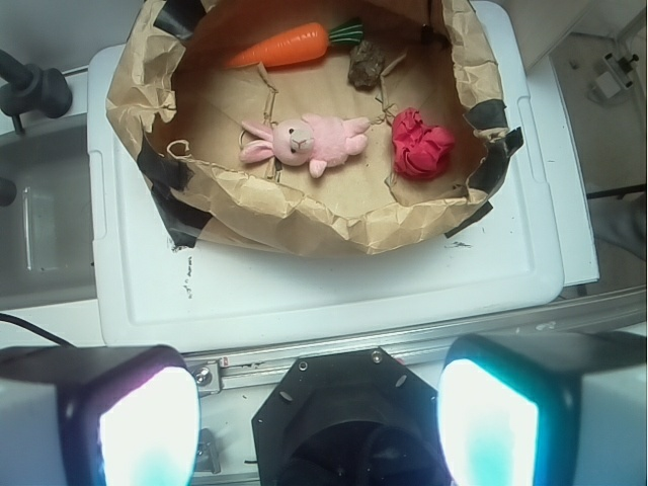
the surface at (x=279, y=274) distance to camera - 0.29m.
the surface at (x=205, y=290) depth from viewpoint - 0.29m.
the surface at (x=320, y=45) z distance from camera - 0.28m.
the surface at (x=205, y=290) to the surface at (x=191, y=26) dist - 0.20m.
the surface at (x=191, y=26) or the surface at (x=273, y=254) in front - The surface at (x=191, y=26).
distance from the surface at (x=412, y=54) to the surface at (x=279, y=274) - 0.23m.
